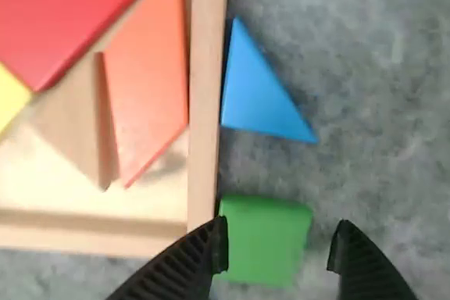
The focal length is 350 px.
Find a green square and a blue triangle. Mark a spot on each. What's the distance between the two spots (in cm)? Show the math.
Green square: at (264, 240), depth ≈ 13.9 cm
Blue triangle: at (256, 100), depth ≈ 12.1 cm
Offset in the image plane ≈ 5.2 cm
Depth offset = 13.9 - 12.1 = 1.8 cm
Total distance = √(offset in the image plane² + depth offset²) = √(5.2² + 1.8²) = 5.5 cm
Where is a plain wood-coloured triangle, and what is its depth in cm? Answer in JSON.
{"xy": [69, 134], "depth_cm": 12.9}
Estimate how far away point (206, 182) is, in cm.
13.3
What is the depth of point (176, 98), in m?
0.124
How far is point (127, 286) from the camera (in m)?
0.090
